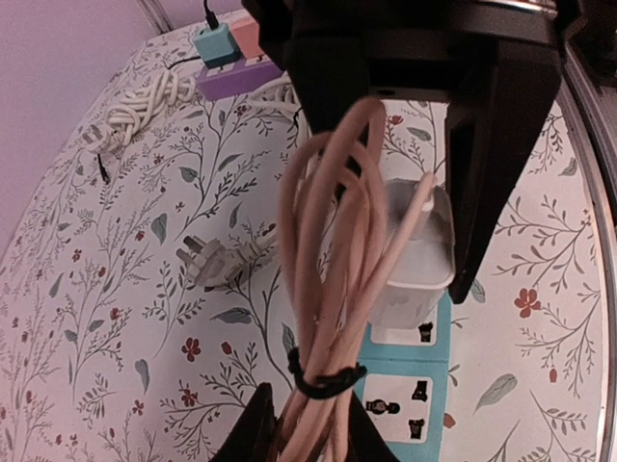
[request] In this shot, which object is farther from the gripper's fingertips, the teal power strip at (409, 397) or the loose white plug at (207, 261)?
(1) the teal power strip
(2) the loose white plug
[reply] (2) the loose white plug
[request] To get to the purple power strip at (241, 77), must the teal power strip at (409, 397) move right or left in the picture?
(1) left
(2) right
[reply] (1) left
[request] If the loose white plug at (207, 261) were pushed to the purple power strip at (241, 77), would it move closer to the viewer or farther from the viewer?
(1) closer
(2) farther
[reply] (2) farther
